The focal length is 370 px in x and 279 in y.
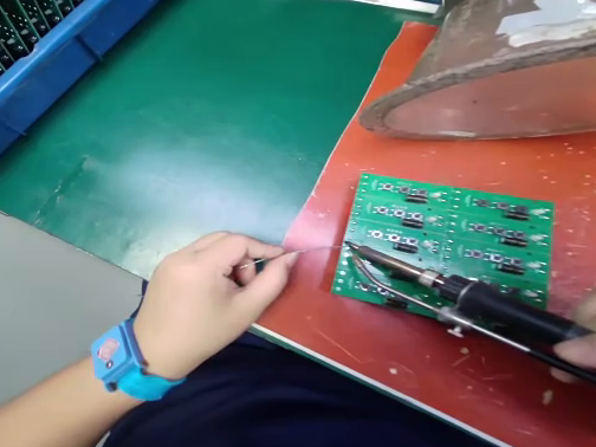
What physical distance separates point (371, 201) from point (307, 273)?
0.276 feet

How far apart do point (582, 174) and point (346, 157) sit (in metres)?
0.161

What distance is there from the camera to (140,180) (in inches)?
11.66

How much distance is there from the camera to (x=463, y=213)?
0.292 meters

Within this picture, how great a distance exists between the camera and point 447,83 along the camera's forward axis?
6.98 inches

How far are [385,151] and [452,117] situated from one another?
2.13 inches

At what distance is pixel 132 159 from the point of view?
299 mm

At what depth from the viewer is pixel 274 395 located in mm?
337

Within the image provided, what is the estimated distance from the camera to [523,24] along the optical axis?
0.177 m

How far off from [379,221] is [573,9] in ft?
0.566

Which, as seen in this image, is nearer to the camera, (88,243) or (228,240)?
(228,240)

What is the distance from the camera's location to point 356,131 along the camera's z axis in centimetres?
31.3

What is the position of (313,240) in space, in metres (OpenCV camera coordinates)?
(0.009, 0.016, 0.299)

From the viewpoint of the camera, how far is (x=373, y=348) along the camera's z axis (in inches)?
11.58

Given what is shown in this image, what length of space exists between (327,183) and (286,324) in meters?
0.141

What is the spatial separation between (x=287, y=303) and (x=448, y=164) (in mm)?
187

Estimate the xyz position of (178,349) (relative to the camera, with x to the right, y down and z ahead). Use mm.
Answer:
(-69, 94, 218)

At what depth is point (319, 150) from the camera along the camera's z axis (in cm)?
31.3

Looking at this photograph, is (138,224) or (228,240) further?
(138,224)

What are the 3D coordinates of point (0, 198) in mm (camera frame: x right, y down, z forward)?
(-273, -25, 287)
